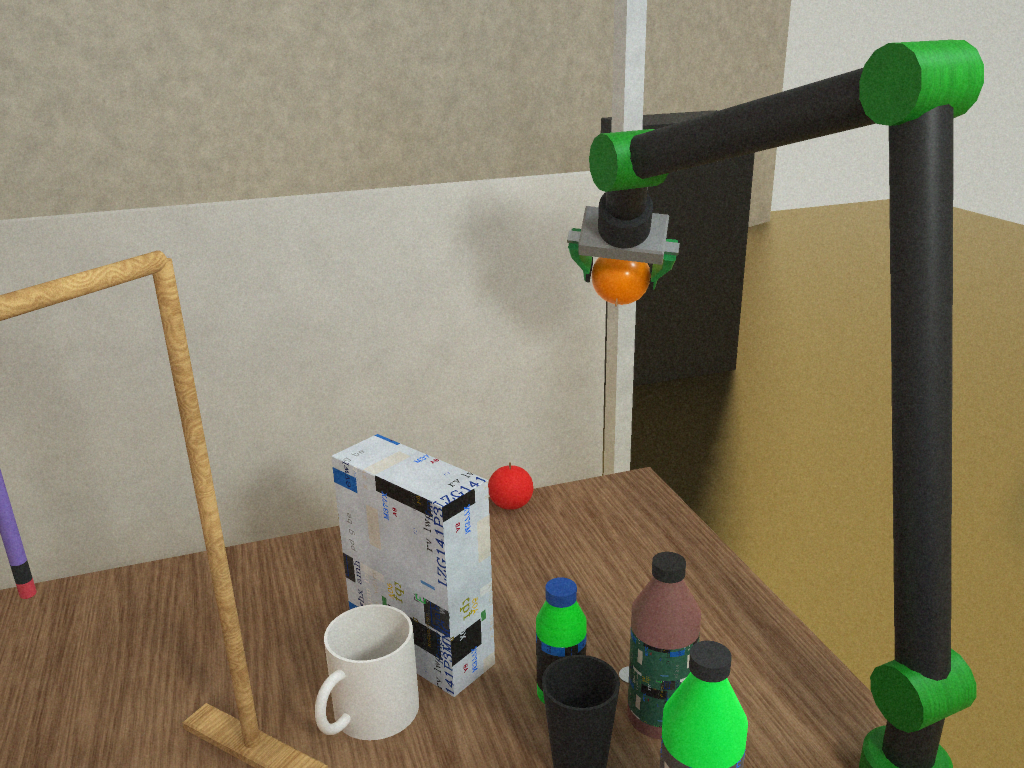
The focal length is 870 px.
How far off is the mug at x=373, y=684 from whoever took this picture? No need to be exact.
approximately 32 inches
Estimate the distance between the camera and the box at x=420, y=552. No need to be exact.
approximately 33 inches
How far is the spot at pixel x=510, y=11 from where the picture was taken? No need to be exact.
approximately 156 inches
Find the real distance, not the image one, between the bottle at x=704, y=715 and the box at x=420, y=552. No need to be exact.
approximately 12 inches
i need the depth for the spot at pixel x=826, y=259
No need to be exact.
approximately 195 inches
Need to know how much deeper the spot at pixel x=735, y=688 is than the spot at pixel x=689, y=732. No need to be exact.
approximately 10 inches
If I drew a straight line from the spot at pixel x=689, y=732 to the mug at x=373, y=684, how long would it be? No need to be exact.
approximately 12 inches
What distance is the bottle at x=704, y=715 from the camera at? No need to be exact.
approximately 25 inches
